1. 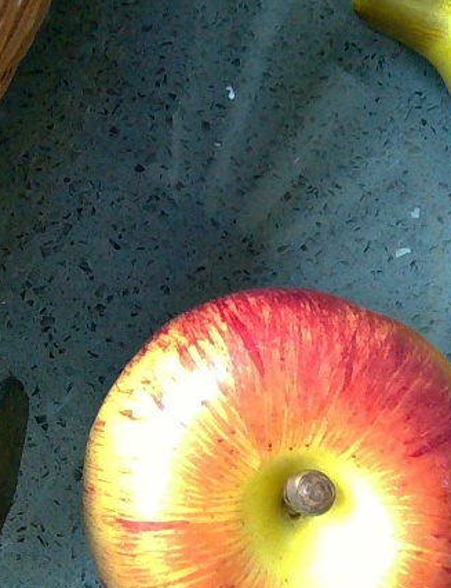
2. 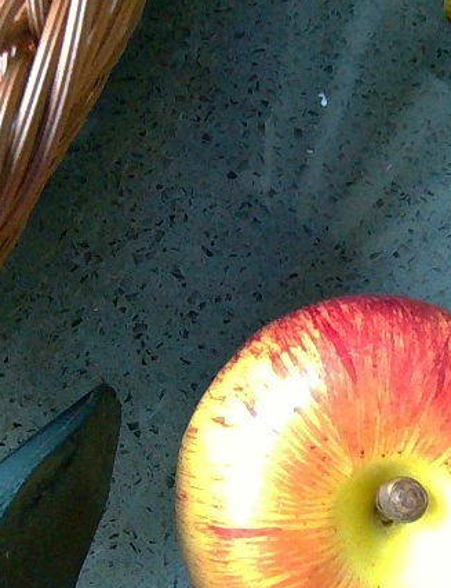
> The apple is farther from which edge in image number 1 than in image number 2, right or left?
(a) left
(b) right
(b)
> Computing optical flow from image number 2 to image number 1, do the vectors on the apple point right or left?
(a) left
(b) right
(a)
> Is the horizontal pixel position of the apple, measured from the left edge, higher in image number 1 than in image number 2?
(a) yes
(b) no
(b)
